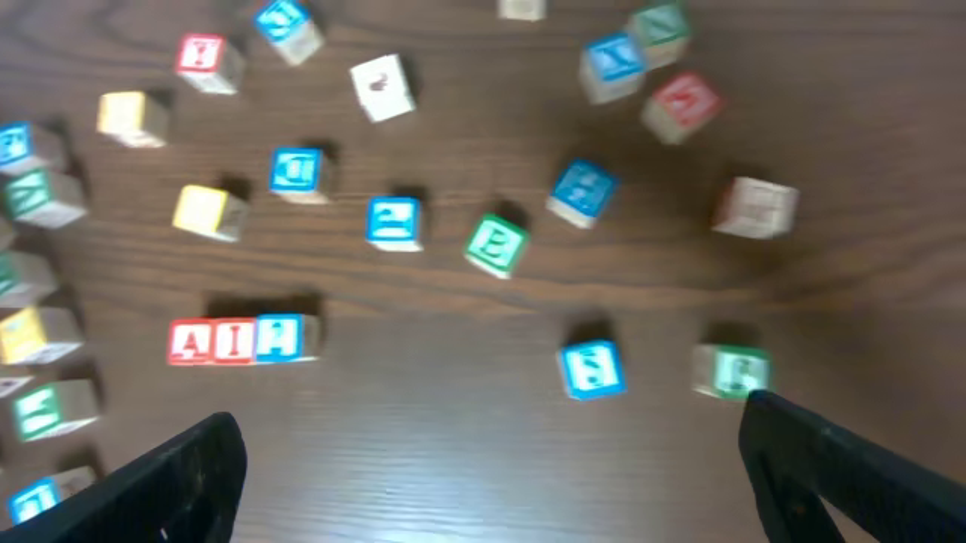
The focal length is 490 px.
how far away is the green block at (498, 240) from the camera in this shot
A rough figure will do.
That's 31 centimetres.
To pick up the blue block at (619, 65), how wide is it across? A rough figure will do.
About 3 centimetres, judging by the image.
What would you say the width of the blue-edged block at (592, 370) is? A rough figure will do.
3 centimetres, roughly.
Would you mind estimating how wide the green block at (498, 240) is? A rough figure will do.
3 centimetres wide.
